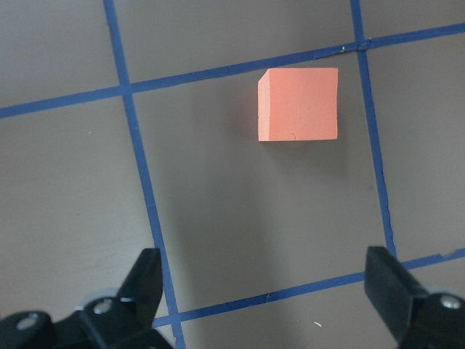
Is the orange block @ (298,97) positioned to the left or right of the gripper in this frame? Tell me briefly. Easy: right.
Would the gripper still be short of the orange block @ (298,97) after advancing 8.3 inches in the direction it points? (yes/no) no
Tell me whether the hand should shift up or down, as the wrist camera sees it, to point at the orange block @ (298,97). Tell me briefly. Shift up, then it points at the orange block @ (298,97).
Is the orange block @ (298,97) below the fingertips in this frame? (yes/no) No.
